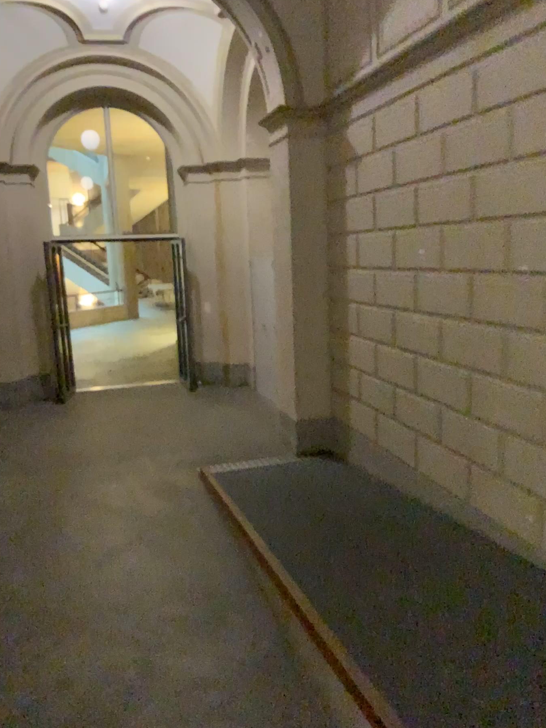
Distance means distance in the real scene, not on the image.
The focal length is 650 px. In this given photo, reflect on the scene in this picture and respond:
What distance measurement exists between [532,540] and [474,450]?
63 centimetres

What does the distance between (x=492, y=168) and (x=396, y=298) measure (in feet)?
4.63

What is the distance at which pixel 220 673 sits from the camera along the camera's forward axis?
2.99m

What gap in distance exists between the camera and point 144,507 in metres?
4.92

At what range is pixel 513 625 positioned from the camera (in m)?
2.73

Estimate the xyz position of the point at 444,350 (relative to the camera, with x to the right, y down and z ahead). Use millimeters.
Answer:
(1065, -85, 4030)

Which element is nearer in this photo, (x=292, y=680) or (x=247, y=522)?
(x=292, y=680)

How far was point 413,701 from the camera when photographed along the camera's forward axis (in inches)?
89.0

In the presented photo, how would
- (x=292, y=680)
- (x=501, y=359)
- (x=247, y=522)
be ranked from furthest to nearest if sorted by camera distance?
(x=247, y=522) > (x=501, y=359) > (x=292, y=680)

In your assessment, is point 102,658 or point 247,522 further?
point 247,522

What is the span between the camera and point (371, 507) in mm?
4408

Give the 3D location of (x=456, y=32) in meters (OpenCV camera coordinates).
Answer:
(1.02, -1.84, 3.59)

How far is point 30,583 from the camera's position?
3.86m

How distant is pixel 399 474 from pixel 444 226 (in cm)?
189

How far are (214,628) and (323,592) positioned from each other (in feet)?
2.06

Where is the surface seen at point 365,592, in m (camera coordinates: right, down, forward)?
(0.44, 1.09, 3.12)

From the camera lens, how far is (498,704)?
2.22 metres

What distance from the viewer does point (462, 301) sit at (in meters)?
3.78

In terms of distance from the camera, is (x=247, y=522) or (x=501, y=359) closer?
(x=501, y=359)

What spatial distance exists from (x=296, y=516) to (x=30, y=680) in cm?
185

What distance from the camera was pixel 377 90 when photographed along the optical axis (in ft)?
14.9

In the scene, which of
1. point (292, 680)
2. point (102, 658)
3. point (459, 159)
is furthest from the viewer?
point (459, 159)

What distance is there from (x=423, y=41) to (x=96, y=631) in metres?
3.83
